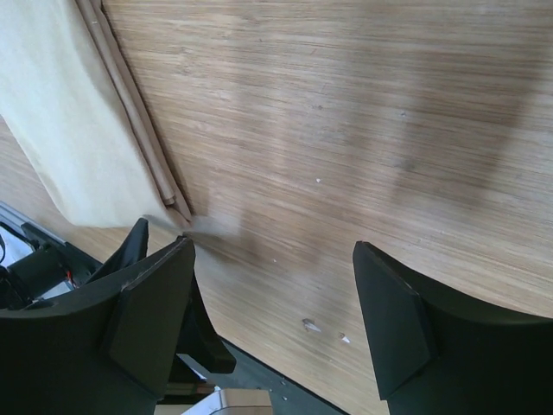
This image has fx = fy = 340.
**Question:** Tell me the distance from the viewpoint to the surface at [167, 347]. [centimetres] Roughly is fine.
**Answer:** The depth of the surface at [167, 347] is 12 centimetres.

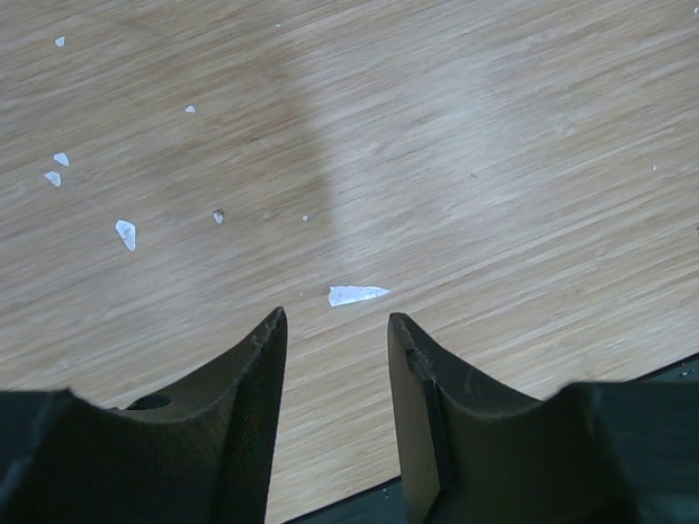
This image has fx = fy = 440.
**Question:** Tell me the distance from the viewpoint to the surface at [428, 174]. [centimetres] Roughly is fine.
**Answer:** The depth of the surface at [428, 174] is 24 centimetres.

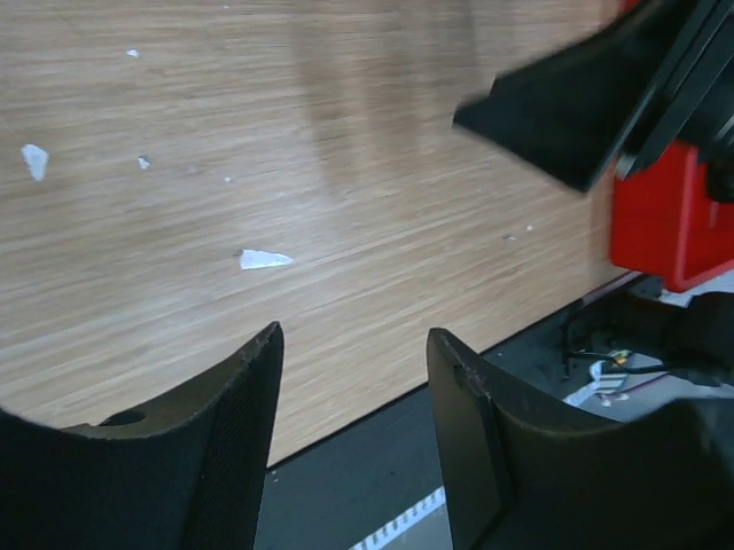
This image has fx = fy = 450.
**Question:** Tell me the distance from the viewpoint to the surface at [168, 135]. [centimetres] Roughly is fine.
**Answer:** The depth of the surface at [168, 135] is 24 centimetres.

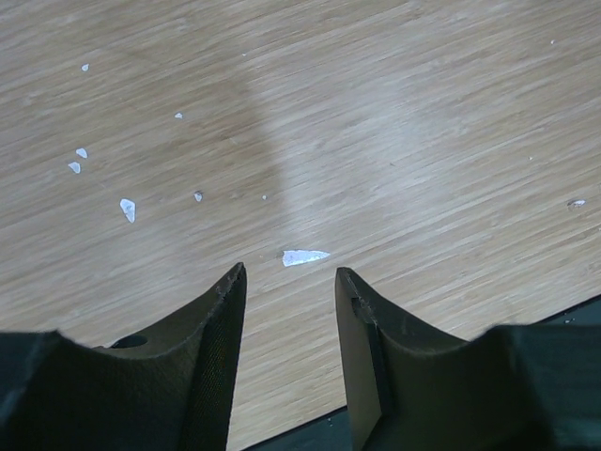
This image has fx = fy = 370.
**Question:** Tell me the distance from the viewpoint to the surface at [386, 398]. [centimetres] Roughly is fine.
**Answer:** The depth of the surface at [386, 398] is 7 centimetres.

